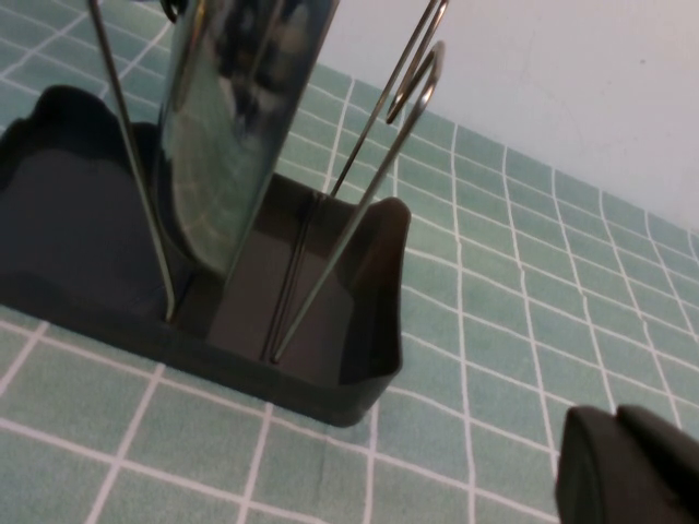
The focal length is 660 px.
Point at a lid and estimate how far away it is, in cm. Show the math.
Location: (235, 120)
Edges: (165, 93), (284, 140)
Size in pixels = sqrt((284 - 165)^2 + (140 - 93)^2) = 128 px
Real size: about 3.8 cm
Depth = focal length * real size / size in pixels = 660 * 3.8 / 128 = 19.6 cm
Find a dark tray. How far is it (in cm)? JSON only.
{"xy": [339, 360], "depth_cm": 32.9}
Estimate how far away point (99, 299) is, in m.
0.297
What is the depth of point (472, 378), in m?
0.362
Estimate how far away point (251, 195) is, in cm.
20.6
